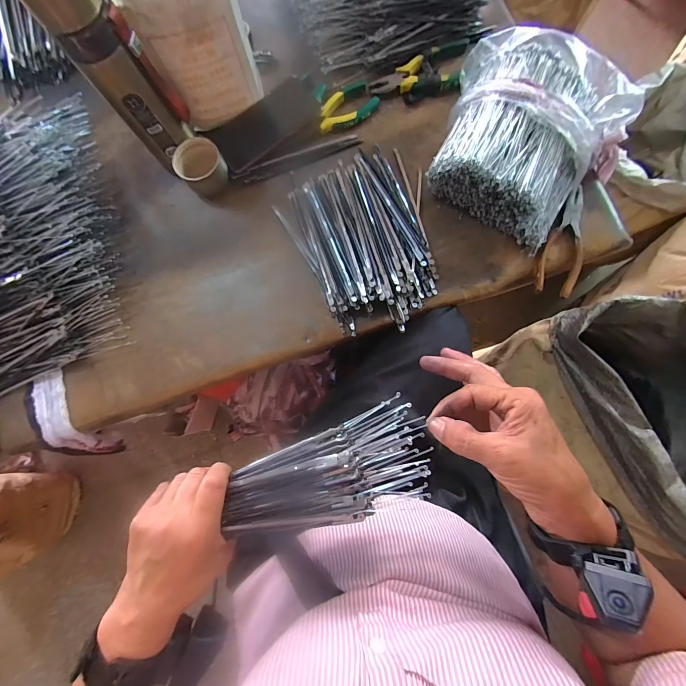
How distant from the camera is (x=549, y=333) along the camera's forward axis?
0.517 m

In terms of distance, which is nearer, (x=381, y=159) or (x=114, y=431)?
(x=381, y=159)

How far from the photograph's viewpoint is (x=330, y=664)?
0.694ft

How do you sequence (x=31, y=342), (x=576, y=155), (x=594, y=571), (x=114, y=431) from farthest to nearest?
1. (x=114, y=431)
2. (x=31, y=342)
3. (x=576, y=155)
4. (x=594, y=571)

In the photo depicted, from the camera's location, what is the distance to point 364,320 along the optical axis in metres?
0.419

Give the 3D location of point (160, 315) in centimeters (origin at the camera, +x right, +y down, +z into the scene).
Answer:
(-25.8, -3.9, 44.6)

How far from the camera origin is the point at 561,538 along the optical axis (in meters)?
0.237

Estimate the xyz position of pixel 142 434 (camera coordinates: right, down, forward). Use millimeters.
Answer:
(-670, 304, 1054)

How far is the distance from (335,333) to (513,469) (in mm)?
256

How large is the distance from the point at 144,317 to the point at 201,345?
0.096 m

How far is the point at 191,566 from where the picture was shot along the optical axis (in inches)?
9.98

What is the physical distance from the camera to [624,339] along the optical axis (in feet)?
1.989

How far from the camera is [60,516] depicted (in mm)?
974

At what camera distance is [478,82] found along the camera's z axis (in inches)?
15.71

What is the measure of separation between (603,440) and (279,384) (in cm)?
68.6

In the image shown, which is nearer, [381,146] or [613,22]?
[381,146]

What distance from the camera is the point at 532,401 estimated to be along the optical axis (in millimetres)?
227

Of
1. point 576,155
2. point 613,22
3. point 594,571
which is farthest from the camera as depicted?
point 613,22

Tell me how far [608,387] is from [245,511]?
19.85 inches

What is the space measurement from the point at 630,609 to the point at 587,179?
475 millimetres

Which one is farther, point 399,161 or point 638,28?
point 638,28

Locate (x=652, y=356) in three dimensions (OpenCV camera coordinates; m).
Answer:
(0.600, 0.026, 0.613)

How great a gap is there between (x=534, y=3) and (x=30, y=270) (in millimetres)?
1172
